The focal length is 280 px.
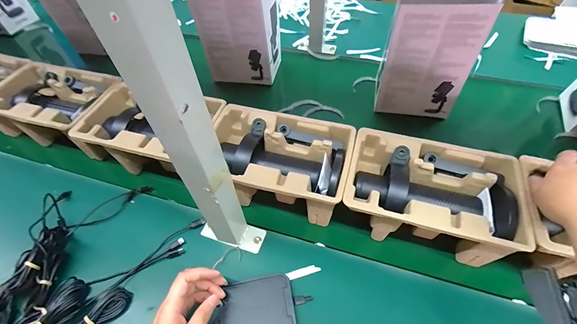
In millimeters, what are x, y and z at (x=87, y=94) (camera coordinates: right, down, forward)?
(-382, -129, 542)

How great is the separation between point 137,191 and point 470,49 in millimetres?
616

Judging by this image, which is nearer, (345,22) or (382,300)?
(382,300)

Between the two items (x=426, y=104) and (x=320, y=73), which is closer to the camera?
(x=426, y=104)

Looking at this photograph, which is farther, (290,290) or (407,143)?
(407,143)

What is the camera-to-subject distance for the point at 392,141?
43.9 cm

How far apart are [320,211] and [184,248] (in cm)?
22.1

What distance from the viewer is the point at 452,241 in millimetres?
439

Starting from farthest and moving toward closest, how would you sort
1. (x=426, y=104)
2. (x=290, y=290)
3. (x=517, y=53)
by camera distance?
1. (x=517, y=53)
2. (x=426, y=104)
3. (x=290, y=290)

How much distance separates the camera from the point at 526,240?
341 millimetres

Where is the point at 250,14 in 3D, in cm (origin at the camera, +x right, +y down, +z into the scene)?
(-7.6, -29.4, 56.8)

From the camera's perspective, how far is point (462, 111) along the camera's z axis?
73.7 centimetres

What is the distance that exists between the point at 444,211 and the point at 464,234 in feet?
0.113

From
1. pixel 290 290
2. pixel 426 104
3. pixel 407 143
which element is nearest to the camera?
pixel 290 290

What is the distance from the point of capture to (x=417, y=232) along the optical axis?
451 mm

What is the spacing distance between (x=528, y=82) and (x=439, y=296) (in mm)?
550

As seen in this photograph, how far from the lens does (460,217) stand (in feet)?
1.170

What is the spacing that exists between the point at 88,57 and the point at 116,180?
501mm

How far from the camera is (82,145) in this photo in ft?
1.724

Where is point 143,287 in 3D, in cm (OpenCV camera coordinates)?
(-21.3, 18.5, 42.0)

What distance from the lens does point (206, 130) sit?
0.893 feet

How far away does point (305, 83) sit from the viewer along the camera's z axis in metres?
0.831

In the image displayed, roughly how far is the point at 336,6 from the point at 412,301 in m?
0.833
